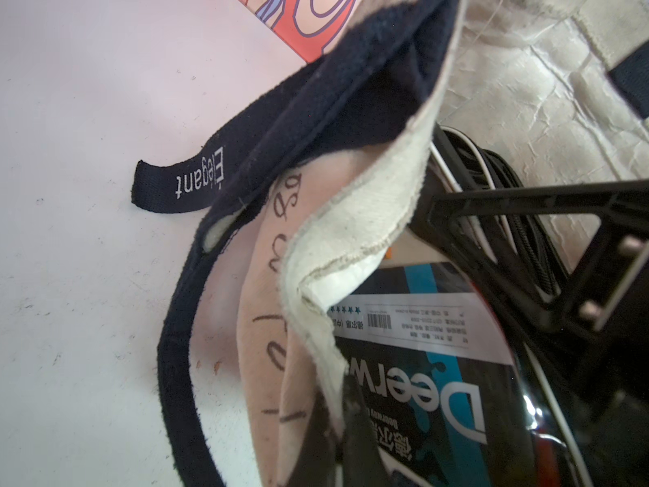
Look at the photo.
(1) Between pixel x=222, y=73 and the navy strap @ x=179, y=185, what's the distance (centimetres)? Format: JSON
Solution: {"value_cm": 17.9}
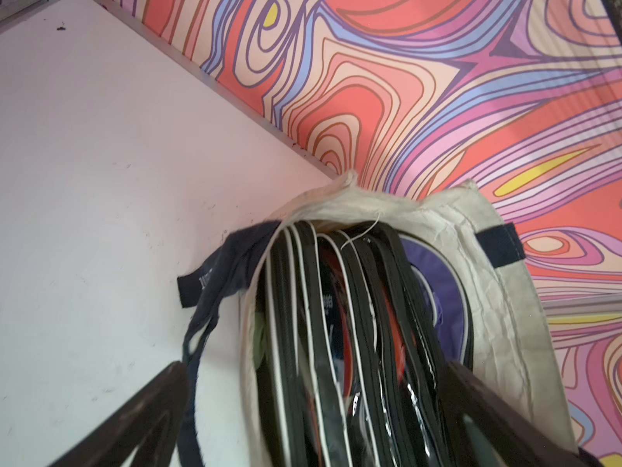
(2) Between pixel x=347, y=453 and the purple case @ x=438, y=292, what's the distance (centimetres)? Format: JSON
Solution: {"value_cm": 18.5}
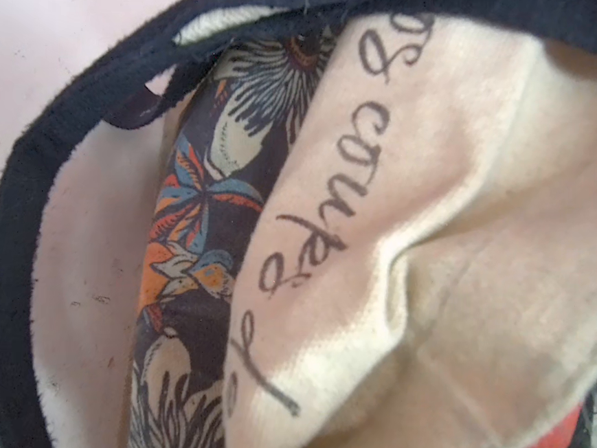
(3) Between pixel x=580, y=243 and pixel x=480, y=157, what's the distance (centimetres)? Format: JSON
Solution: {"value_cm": 2.1}
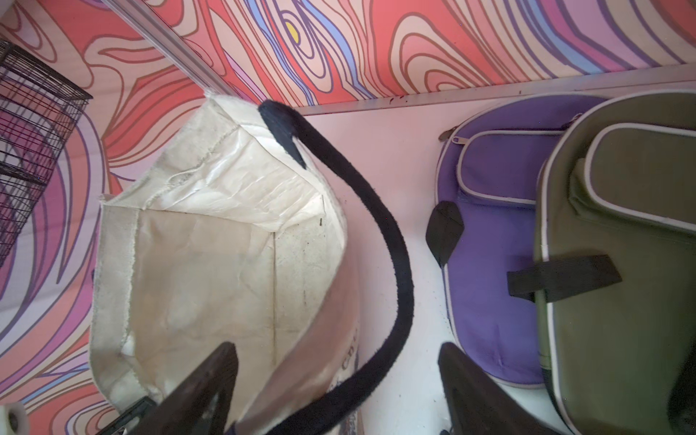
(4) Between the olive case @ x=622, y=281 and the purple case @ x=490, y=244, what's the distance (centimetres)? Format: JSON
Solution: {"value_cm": 9.3}
